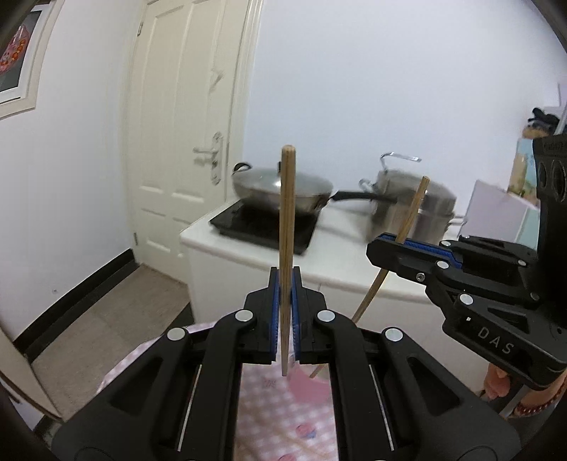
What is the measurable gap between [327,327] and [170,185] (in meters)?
1.284

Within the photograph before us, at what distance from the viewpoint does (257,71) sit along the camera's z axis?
799 millimetres

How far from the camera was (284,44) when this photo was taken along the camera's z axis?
725mm

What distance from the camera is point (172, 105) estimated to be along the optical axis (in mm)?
955

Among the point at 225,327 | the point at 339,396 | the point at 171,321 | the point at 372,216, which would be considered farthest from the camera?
the point at 171,321

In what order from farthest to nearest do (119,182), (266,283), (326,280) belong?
(119,182) > (266,283) > (326,280)

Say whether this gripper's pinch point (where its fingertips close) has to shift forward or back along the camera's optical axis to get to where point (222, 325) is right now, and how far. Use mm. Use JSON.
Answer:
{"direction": "back", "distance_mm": 59}

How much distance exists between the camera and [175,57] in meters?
0.843

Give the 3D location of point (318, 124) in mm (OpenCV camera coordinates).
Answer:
(133, -384, 828)

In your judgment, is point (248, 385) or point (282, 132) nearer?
point (248, 385)

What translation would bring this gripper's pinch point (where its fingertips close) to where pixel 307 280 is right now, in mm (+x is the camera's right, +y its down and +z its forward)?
(54, 111, 376)

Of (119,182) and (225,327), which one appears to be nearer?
(225,327)

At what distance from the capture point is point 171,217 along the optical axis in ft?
3.997

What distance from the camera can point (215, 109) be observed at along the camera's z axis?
90.8 centimetres

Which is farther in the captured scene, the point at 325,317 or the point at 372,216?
the point at 372,216

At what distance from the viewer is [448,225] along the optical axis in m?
0.523

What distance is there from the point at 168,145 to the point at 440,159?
1.350m

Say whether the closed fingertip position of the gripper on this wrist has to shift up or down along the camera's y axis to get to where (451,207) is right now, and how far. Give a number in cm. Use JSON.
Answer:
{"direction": "up", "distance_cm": 6.8}

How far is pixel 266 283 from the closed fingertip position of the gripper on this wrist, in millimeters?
433

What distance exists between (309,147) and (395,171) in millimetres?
388

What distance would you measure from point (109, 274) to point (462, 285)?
187.8 cm

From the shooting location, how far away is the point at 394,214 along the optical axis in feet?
1.830

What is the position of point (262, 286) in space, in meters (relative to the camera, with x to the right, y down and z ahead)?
(-0.058, 0.175, 0.547)

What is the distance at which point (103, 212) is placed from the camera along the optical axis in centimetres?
114.1

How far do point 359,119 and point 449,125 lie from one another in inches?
16.25

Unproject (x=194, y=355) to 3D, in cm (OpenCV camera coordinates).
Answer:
(-3.2, 4.8, 6.1)

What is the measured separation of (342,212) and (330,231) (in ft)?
0.710
